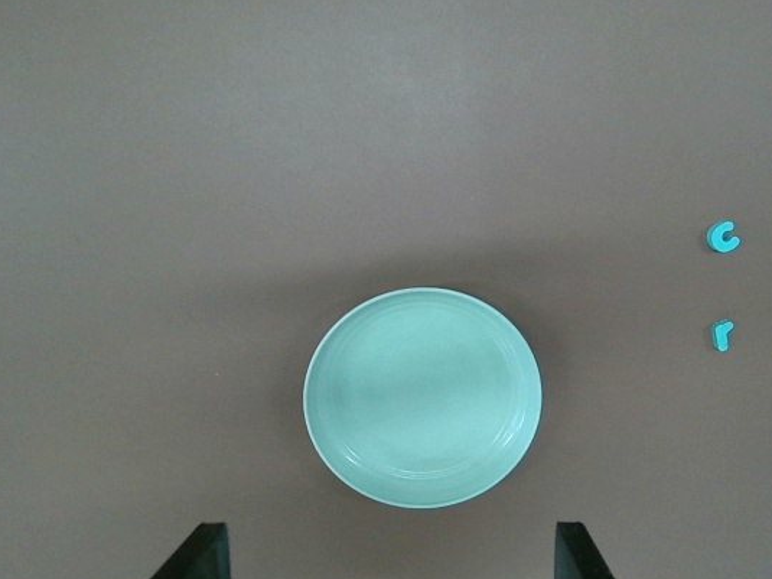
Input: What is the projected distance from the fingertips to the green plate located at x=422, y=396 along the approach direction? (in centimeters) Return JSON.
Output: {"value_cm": 31.7}
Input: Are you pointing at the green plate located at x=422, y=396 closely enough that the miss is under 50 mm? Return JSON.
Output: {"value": true}
